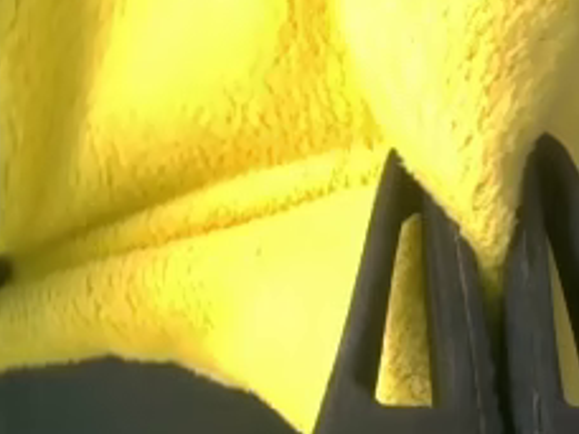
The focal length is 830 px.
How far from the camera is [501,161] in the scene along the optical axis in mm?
104

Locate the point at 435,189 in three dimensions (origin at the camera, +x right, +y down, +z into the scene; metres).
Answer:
(0.020, -0.004, 0.109)

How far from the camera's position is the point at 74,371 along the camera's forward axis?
383mm

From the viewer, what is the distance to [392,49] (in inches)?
4.43

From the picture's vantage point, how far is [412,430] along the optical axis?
8.1 centimetres

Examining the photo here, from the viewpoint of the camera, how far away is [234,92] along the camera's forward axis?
0.489 ft

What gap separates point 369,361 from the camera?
0.293ft

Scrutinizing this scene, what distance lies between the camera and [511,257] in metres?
0.100

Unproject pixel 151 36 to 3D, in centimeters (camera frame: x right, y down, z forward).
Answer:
(-2.4, -3.3, 15.4)

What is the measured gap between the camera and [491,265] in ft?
0.335

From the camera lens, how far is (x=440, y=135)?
0.108m

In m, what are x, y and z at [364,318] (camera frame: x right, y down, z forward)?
(0.009, 0.012, 0.095)
